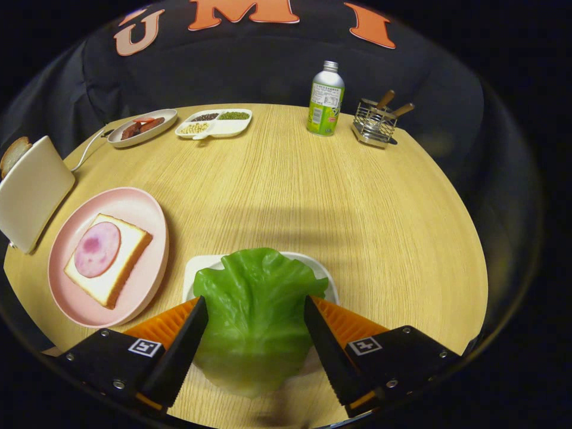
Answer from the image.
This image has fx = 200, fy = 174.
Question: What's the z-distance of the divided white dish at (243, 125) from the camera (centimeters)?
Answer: Roughly 35.8 cm.

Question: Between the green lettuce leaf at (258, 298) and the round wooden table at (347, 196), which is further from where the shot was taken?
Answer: The round wooden table.

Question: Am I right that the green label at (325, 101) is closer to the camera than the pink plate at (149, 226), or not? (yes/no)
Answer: No.

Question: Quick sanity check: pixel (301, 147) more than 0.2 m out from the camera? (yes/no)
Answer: Yes.

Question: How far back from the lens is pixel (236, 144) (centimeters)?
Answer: Roughly 32.7 cm.

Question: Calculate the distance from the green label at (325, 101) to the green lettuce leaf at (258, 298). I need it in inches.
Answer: Roughly 14.1 in.

